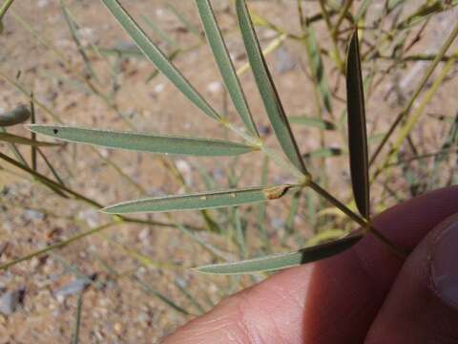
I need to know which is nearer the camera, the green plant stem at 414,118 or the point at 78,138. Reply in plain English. In the depth comparison of the green plant stem at 414,118 and the point at 78,138, the closer one is the point at 78,138.
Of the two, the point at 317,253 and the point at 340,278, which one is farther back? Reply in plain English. Of the point at 317,253 and the point at 340,278, the camera is farther from the point at 340,278.
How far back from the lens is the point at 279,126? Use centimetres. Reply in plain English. In camera coordinates, the point at 279,126 has a depth of 19.7 cm.
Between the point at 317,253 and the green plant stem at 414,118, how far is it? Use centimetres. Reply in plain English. The vector from the green plant stem at 414,118 to the point at 317,253 has a length of 7.9 cm.
